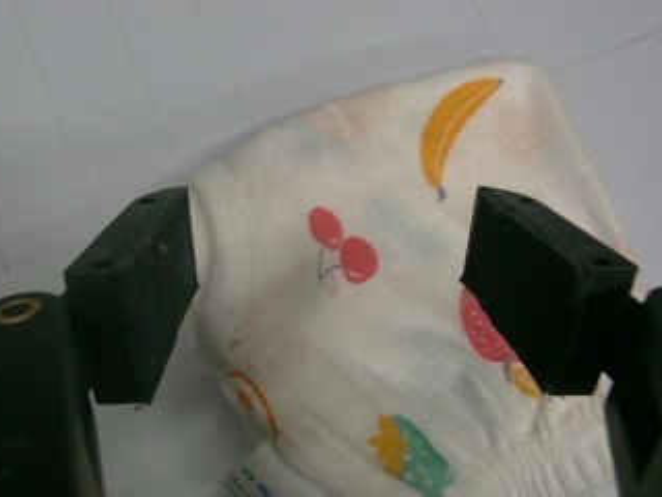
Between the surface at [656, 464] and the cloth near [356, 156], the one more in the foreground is the surface at [656, 464].
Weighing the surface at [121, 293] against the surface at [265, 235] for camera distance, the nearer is the surface at [121, 293].
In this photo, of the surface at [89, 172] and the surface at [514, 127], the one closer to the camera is the surface at [89, 172].
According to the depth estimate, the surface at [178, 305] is 9.5 centimetres from the camera.
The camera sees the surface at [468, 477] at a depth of 12.2 centimetres.
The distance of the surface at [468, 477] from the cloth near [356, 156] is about 9.9 centimetres.
